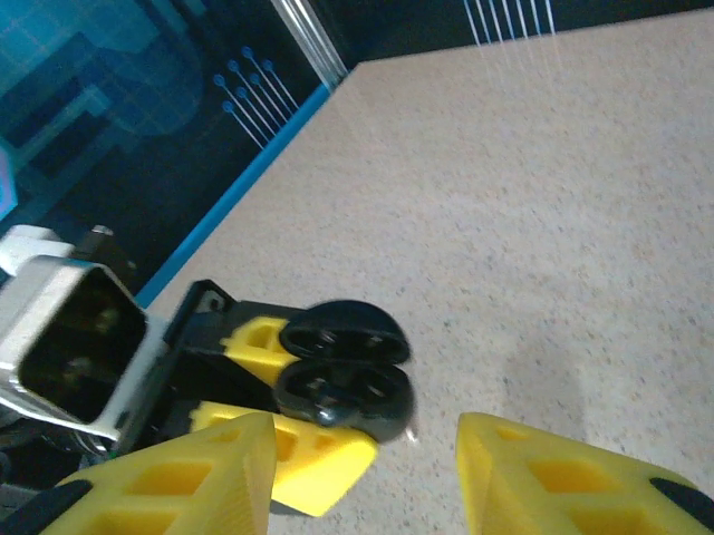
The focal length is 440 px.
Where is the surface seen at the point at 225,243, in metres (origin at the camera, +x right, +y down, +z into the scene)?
(-0.197, -0.042, 0.649)

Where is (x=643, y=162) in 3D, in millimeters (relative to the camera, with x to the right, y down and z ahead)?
(243, -94, 370)

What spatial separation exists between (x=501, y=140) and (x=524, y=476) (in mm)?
469

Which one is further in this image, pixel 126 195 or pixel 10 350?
pixel 126 195

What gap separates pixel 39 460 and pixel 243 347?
0.525 feet

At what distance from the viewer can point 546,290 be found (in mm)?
344

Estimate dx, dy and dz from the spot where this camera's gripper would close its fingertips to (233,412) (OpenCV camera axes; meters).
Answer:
(-0.045, 0.015, 0.060)

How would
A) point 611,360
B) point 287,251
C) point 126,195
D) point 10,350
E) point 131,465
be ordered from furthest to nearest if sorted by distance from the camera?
point 126,195
point 287,251
point 611,360
point 10,350
point 131,465

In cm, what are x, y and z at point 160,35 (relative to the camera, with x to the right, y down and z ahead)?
(-30.1, -36.0, 65.6)

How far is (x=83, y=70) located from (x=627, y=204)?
69.1 centimetres

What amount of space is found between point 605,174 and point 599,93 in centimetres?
12.2

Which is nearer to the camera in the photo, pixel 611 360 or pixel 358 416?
pixel 358 416

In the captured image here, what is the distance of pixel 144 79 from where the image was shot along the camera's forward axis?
25.80 inches

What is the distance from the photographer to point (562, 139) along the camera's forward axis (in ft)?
1.425

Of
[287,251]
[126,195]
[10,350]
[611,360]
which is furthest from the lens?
[126,195]

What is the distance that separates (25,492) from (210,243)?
0.476 metres

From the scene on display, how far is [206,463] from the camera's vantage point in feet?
0.228

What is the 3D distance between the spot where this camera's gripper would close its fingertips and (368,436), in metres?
0.056

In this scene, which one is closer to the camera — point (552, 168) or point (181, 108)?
point (552, 168)

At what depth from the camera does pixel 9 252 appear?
151mm

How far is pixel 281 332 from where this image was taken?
0.504ft

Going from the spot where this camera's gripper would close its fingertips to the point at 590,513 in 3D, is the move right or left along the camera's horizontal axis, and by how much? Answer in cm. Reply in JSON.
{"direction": "right", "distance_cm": 2.9}

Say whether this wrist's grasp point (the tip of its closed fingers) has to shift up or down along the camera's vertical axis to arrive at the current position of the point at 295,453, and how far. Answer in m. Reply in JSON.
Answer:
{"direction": "down", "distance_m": 0.025}

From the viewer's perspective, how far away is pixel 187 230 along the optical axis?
0.754 m

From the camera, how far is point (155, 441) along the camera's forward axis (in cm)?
16.1

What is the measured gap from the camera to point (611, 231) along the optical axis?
0.346 meters

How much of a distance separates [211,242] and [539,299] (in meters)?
0.499
